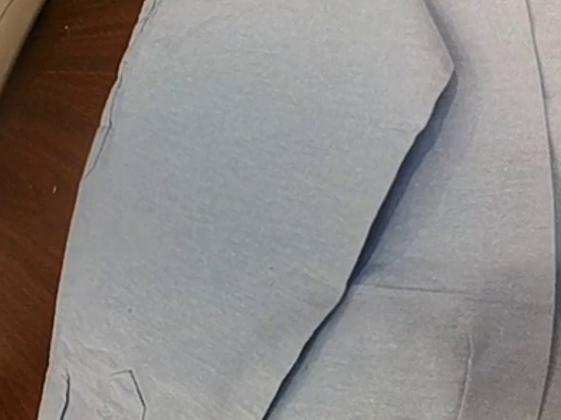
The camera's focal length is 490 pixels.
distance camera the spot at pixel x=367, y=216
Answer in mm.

158

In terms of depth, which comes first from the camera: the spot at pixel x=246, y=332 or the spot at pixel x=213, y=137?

spot at pixel x=246, y=332

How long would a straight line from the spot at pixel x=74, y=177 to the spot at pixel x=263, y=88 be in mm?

159

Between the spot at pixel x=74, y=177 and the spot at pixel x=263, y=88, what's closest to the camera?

spot at pixel x=263, y=88

